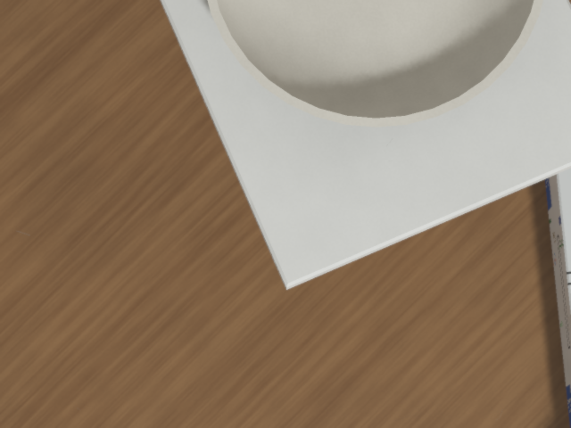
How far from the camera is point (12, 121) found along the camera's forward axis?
0.991 meters

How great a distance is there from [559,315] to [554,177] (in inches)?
2.48

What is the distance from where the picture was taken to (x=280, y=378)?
3.191ft

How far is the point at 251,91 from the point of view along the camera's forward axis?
0.744m

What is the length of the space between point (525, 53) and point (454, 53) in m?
0.026

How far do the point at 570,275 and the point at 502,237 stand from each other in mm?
51

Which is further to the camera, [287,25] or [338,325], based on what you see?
[338,325]

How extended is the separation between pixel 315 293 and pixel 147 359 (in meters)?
0.080

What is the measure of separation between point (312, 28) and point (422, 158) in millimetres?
57

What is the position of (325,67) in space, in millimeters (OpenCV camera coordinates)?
(13, -49, 739)

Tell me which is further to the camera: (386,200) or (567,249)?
(567,249)

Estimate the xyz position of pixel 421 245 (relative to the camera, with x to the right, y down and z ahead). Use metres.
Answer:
(0.061, 0.014, 0.983)

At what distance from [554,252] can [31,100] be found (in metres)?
0.245

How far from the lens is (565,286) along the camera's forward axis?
0.950 metres

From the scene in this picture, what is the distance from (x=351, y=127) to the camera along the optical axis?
742mm

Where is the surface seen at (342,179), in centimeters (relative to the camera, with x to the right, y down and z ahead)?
(1.9, -1.2, 73.9)

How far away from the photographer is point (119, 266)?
980 mm

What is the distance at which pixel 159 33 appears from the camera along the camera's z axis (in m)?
0.998

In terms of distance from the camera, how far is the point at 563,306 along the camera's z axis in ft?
3.150

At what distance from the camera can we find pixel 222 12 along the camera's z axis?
2.379ft
